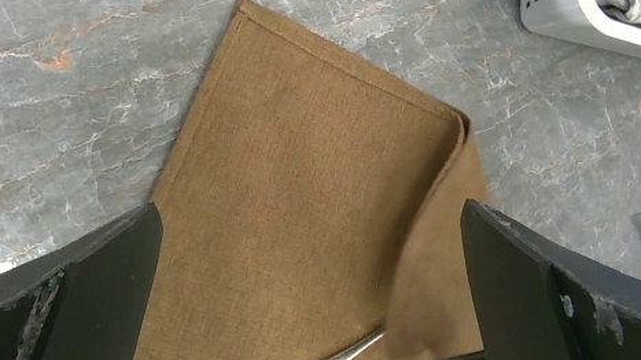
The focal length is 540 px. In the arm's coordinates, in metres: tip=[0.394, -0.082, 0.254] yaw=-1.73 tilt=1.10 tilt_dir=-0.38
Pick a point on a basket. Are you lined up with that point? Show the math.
Basket: at (559, 7)
Going straight down, the gripper lands at: (179, 232)
Offset right in the image: about 0.292 m
Offset up in the image: about 0.184 m
Image right, in the arm's axes = (cos(yaw), sin(yaw)) = (cos(-1.73), sin(-1.73)) = (-0.159, -0.987)
Image up, in the arm's axes = (-sin(yaw), cos(yaw)) = (0.987, -0.159)
Move = offset right * image right + offset up * image up = 0.292 * (-0.159, -0.987) + 0.184 * (0.987, -0.159) = (0.135, -0.317) m
New position = tip + move = (0.394, -0.082) + (0.135, -0.317) = (0.529, -0.399) m
Distance to move = sqrt(0.135^2 + (-0.317)^2) = 0.345 m
Lined up (within 0.02 m)? 0.345 >= 0.02, so no
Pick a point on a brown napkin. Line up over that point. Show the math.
Brown napkin: at (317, 180)
Going straight down, the gripper lands at: (179, 232)
Offset right in the image: about 0.103 m
Offset up in the image: about 0.040 m
Image right, in the arm's axes = (cos(yaw), sin(yaw)) = (cos(-1.73), sin(-1.73)) = (-0.159, -0.987)
Image up, in the arm's axes = (-sin(yaw), cos(yaw)) = (0.987, -0.159)
Move = offset right * image right + offset up * image up = 0.103 * (-0.159, -0.987) + 0.040 * (0.987, -0.159) = (0.023, -0.108) m
New position = tip + move = (0.394, -0.082) + (0.023, -0.108) = (0.417, -0.190) m
Distance to move = sqrt(0.023^2 + (-0.108)^2) = 0.110 m
Lined up before moving (within 0.02 m)? 0.110 >= 0.02, so no
